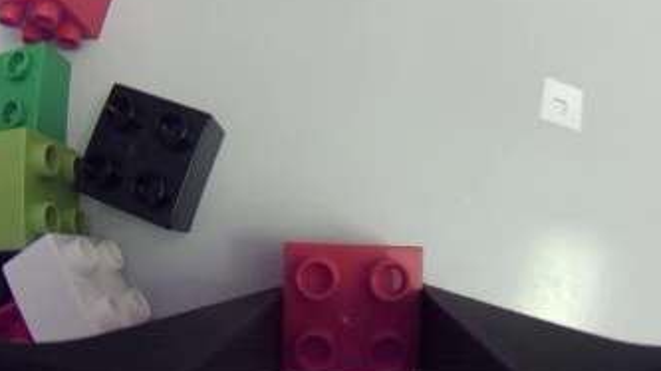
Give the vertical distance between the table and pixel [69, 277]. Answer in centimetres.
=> 3.2 centimeters
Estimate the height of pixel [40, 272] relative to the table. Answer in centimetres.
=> 3.2 centimeters
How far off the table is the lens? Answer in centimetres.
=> 12.8 centimeters
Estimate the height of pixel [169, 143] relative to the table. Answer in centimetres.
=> 2.2 centimeters
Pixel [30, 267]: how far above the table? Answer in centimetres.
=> 3.2 centimeters
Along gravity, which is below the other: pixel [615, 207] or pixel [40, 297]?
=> pixel [615, 207]
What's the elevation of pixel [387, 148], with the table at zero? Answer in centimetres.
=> 0.0 centimeters
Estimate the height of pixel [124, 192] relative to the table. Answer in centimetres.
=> 1.8 centimeters
